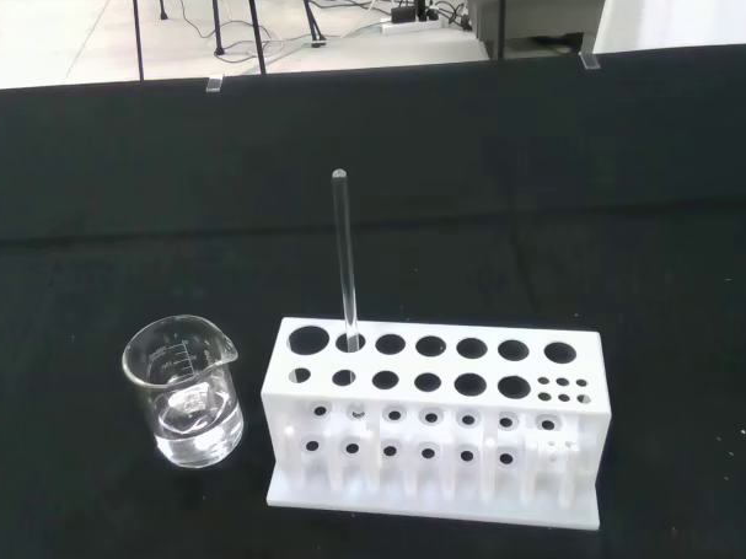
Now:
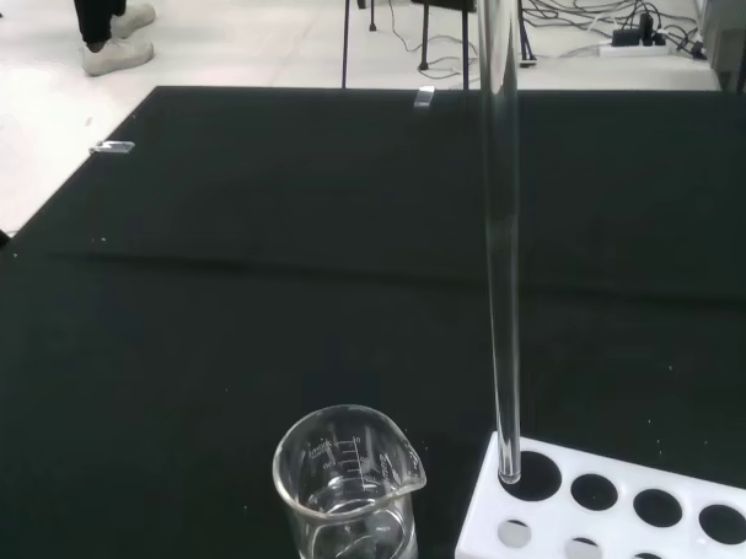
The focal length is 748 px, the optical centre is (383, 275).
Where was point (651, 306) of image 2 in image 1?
[402, 230]
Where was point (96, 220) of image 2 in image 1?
out of view
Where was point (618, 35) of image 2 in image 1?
[396, 12]
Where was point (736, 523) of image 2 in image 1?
[437, 345]
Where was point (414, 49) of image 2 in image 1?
[208, 35]
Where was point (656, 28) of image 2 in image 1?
[429, 4]
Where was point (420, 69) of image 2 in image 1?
[217, 54]
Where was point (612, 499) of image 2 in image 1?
[361, 344]
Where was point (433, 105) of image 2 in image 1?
[223, 89]
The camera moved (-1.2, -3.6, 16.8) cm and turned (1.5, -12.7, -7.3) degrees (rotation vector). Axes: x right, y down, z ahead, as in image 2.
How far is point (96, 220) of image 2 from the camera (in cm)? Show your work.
In image 1: out of view, so can't triangulate
Estimated depth: about 72.9 cm
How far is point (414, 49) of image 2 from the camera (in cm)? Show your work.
In image 1: (208, 35)
Lens distortion: small
Without the rotation = (208, 35) rotated by (-1.5, 12.7, 7.3) degrees = (407, 52)
Disparity in x = 407 - 414 = -7 px, too small to triangulate
Estimated depth: about 276.0 cm
